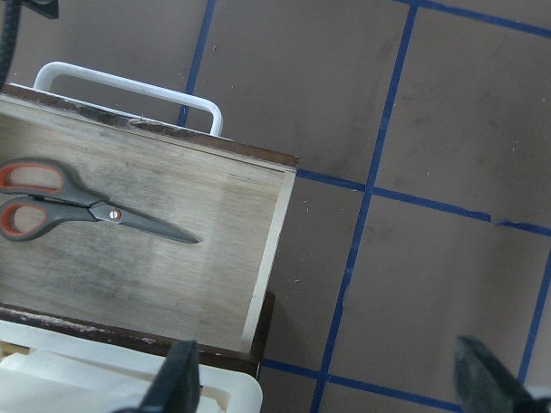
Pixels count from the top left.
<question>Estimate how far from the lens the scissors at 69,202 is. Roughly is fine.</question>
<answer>About 0.39 metres.</answer>
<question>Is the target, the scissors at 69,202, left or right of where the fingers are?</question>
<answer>Left.</answer>
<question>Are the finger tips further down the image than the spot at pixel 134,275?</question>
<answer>Yes.</answer>
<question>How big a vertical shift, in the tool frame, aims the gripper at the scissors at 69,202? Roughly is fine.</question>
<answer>Up by 0.03 metres.</answer>
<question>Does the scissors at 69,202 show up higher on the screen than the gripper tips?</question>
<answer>Yes.</answer>
